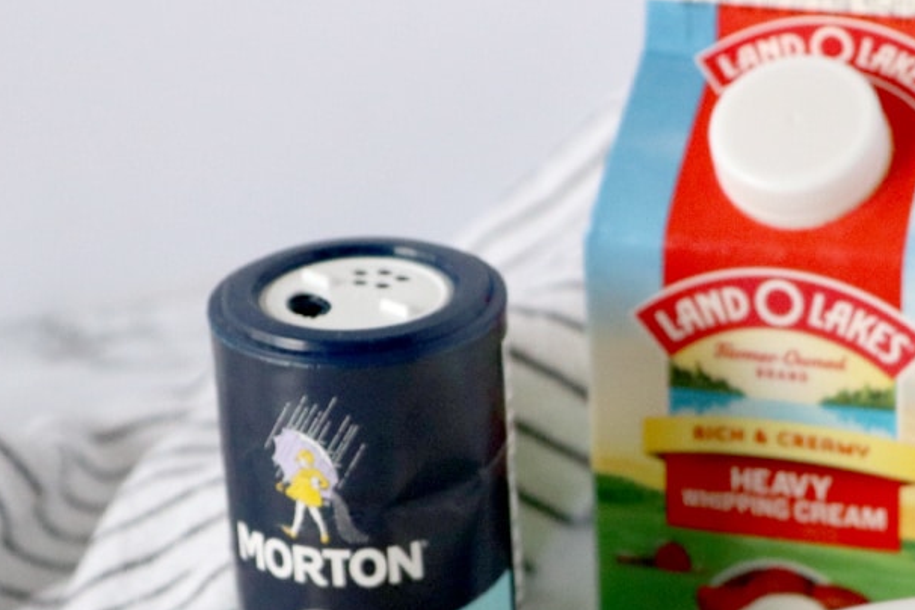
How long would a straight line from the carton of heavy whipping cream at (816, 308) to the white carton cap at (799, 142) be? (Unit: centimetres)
3 cm
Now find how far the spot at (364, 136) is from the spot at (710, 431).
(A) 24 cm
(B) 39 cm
(A)
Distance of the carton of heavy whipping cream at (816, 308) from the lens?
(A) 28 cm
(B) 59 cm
(B)
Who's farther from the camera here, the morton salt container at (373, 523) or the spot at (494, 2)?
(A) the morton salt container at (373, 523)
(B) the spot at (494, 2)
(B)
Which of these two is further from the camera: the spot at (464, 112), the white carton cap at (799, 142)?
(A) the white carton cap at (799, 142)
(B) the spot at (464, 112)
(B)
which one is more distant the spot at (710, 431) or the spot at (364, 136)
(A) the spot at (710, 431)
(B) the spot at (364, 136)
(B)
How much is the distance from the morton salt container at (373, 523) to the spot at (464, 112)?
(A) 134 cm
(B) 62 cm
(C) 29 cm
(C)
